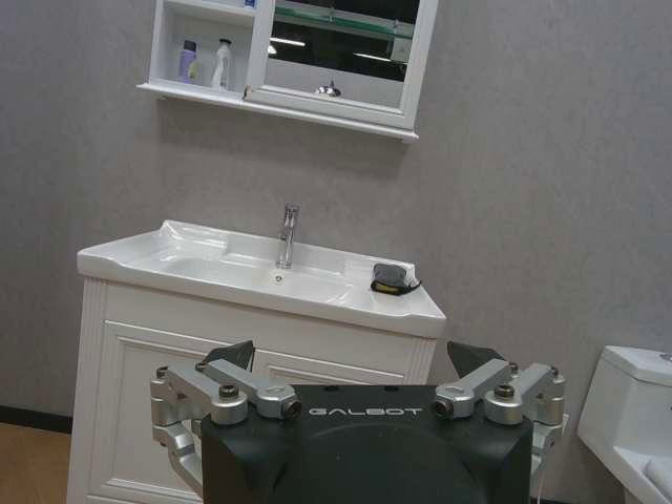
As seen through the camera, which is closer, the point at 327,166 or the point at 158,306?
the point at 158,306

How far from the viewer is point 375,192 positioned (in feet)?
3.801

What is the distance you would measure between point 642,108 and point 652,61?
116mm

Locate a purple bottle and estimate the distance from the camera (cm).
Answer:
(187, 62), 112.1 cm

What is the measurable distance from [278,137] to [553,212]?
808 millimetres

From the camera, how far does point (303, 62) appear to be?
107.2 cm

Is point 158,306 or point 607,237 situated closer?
point 158,306

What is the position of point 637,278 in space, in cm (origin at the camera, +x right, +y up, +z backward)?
(89.8, -6.9, -117.3)

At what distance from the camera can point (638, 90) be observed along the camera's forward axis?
1067mm

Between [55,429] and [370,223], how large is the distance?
4.028 feet

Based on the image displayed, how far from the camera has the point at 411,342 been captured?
2.644 feet

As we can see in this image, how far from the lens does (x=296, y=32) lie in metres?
1.056

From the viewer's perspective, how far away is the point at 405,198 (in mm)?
1160

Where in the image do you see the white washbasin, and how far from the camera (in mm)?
(201,253), 1139 mm

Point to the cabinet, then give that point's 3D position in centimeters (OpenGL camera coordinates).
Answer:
(201, 93), at (-33.7, 42.3, -106.7)

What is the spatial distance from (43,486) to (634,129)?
1904mm

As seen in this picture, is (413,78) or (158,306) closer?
(158,306)

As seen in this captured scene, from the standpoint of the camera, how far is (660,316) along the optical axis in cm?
118.7

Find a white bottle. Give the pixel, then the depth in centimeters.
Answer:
(223, 63), 111.4 centimeters

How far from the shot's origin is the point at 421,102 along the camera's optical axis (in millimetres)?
1100

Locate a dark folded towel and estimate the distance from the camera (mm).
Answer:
[391,277], 1070 mm

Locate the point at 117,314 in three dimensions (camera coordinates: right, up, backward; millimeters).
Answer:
(-428, -120, -819)
